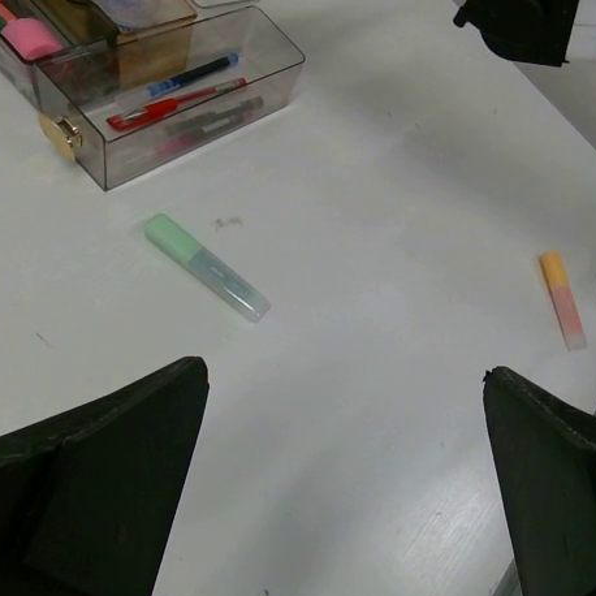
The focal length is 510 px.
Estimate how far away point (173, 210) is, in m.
0.44
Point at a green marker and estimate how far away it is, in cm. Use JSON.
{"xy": [164, 233], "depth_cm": 41.1}
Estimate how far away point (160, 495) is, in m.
0.12
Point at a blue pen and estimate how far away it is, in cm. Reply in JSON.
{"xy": [126, 100], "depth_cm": 45.9}
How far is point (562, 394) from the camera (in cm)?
53.6
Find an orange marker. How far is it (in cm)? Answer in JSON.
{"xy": [552, 260], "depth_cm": 59.2}
